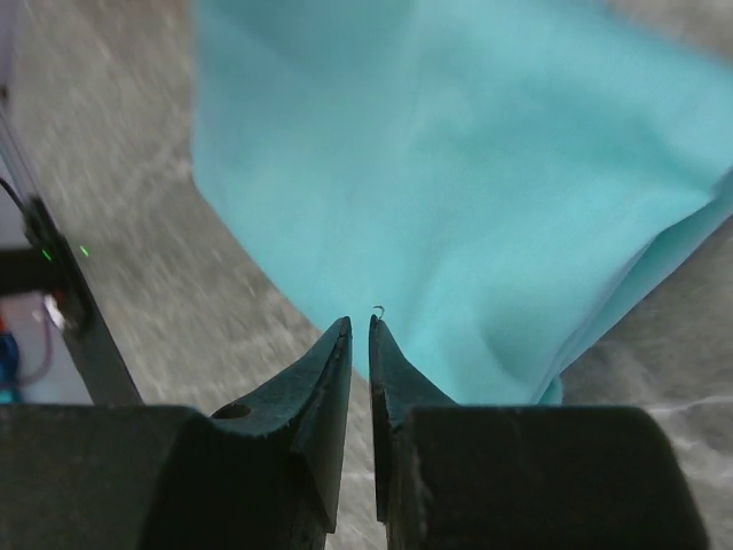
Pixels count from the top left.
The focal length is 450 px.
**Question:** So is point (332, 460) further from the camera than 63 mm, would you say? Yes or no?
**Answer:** Yes

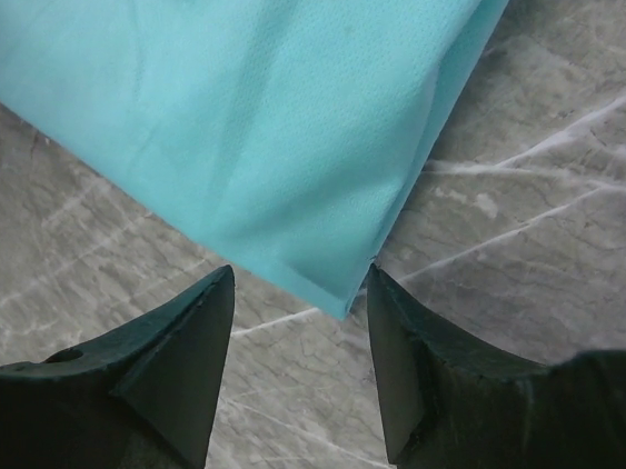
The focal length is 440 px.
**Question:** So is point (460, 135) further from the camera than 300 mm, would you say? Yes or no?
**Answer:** No

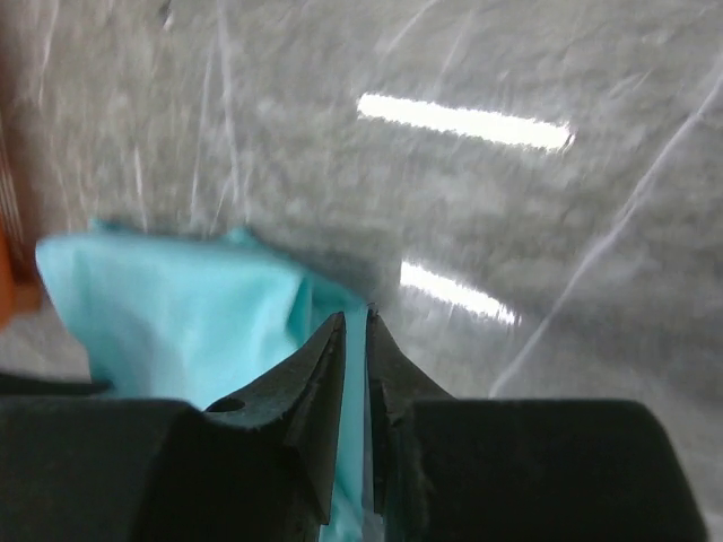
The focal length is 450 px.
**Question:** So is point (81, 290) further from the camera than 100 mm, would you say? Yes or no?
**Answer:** Yes

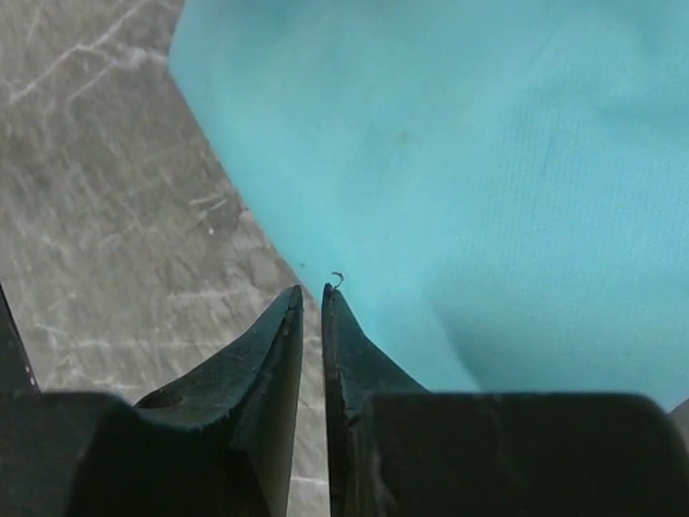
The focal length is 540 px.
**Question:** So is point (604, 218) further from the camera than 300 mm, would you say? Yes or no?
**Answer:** No

